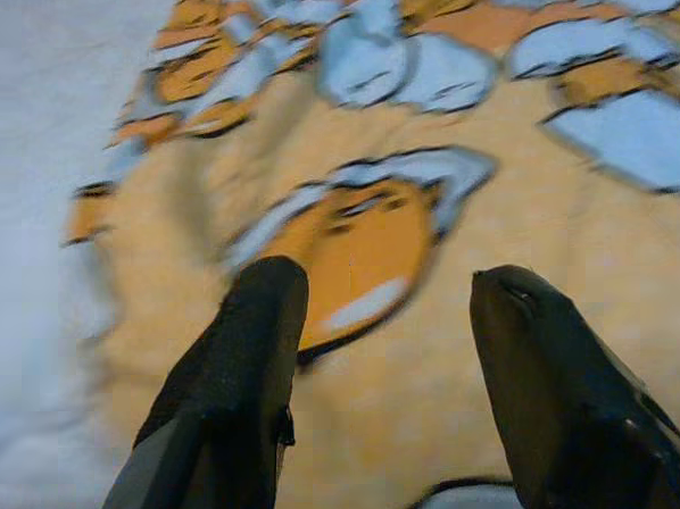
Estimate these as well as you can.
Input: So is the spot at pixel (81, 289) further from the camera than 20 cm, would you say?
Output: yes
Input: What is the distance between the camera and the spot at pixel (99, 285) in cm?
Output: 27.1 cm
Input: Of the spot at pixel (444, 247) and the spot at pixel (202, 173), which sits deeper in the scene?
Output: the spot at pixel (202, 173)
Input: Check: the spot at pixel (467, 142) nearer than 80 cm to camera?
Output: yes
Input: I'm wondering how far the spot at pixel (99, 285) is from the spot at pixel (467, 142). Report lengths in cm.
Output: 26.6 cm
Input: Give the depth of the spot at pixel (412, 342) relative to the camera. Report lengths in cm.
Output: 25.1 cm
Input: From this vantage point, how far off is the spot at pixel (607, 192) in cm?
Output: 29.2 cm
